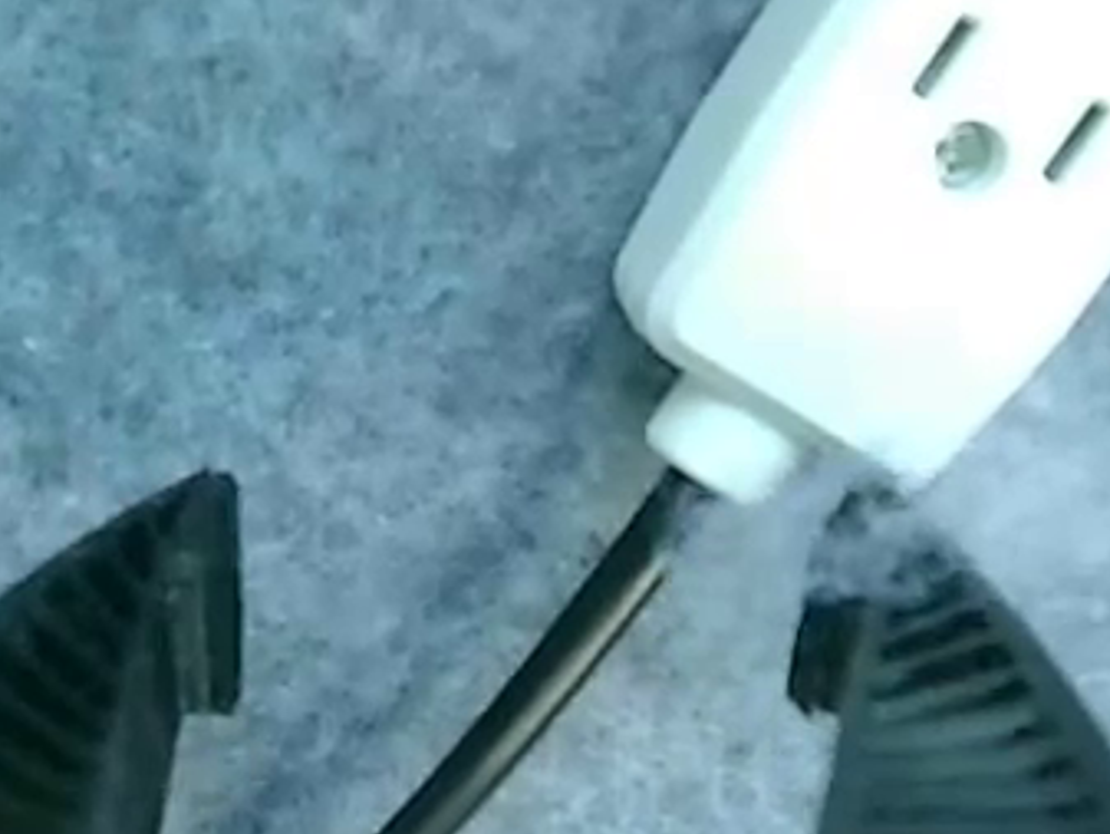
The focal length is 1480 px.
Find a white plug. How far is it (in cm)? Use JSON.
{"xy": [1022, 21], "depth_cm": 10.7}
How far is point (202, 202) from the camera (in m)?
0.126
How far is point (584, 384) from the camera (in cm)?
13.1
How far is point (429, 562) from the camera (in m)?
0.133
